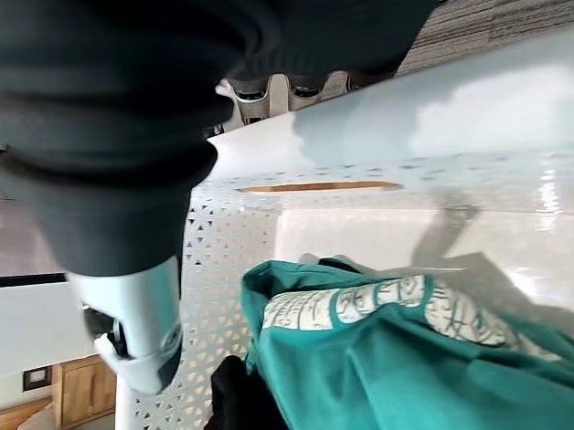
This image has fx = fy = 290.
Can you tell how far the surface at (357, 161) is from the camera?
86 mm
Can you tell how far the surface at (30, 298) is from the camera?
241 mm
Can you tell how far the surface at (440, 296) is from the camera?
135 mm
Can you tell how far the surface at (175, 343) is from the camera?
71 mm
